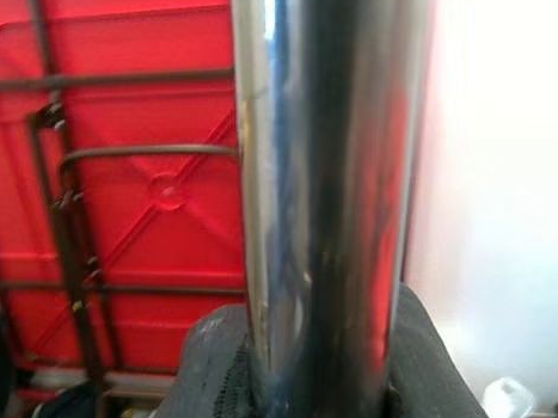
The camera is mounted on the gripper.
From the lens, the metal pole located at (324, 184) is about 7.3 centimetres away.
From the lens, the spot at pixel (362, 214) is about 7.5 centimetres away.
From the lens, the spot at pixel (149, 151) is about 80.2 centimetres away.
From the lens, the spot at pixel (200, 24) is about 74.6 centimetres away.
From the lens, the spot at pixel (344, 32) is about 6.4 centimetres away.
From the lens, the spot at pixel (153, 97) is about 79.8 centimetres away.
